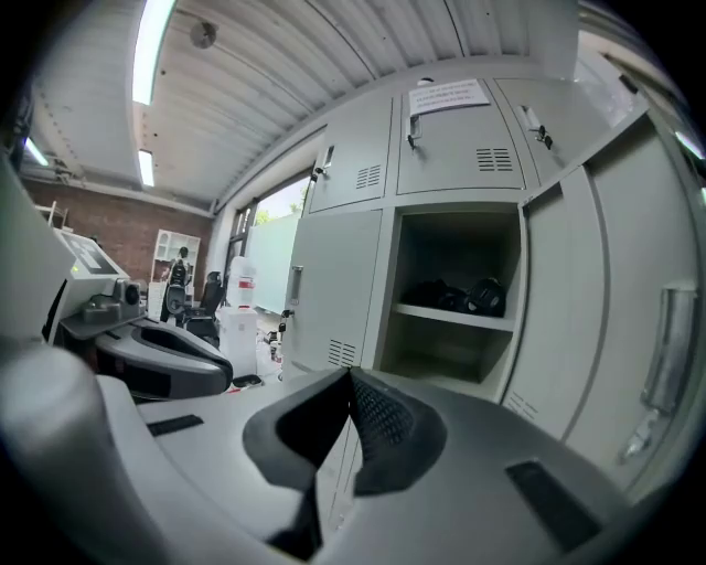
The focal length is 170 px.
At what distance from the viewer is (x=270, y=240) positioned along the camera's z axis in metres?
2.081

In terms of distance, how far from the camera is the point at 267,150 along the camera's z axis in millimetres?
1738

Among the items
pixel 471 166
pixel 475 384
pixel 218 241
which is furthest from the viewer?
pixel 218 241

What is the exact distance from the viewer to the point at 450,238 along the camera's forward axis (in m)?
0.459

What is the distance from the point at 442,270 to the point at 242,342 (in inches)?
64.19

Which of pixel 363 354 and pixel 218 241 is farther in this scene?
pixel 218 241

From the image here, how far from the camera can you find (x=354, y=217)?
0.382m

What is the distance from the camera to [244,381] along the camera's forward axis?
48.20 inches

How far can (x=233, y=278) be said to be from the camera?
4.250 feet

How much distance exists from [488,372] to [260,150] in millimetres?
3082

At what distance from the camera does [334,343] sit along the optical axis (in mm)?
378

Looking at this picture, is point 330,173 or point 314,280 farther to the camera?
point 330,173

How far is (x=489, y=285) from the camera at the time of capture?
0.342 m

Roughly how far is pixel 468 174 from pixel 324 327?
45.5cm

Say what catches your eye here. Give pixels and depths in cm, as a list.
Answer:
- umbrella [458, 295]: 34.5 cm

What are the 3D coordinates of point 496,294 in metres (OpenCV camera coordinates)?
(0.338, 0.026, 0.322)

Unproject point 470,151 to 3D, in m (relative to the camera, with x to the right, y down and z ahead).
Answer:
(0.241, -0.271, 0.248)

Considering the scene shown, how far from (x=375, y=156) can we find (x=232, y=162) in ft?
10.052
